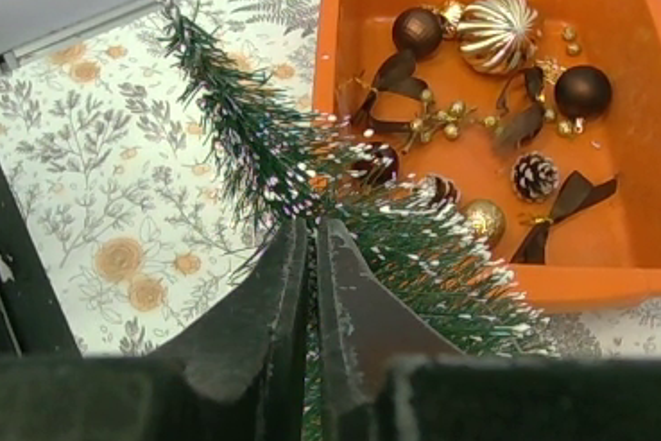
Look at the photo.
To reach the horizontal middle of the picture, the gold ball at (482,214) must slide left.
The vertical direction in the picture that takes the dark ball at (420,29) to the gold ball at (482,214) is down.
